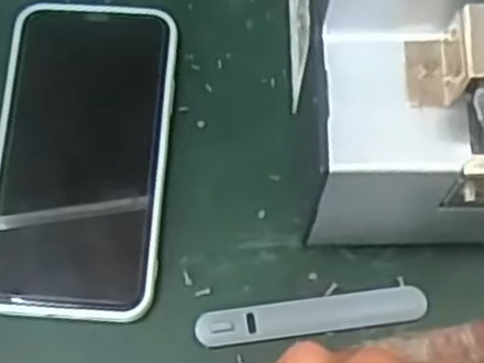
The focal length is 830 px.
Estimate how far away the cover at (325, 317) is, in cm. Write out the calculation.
Edge pixels: (194, 333), (428, 301)
True size ~ 9.8 cm
Apparent size = sqrt((428 - 194)**2 + (333 - 301)**2) = 236 px
Depth = focal length * true size / apparent size = 830 * 9.8 / 236 = 34.5 cm
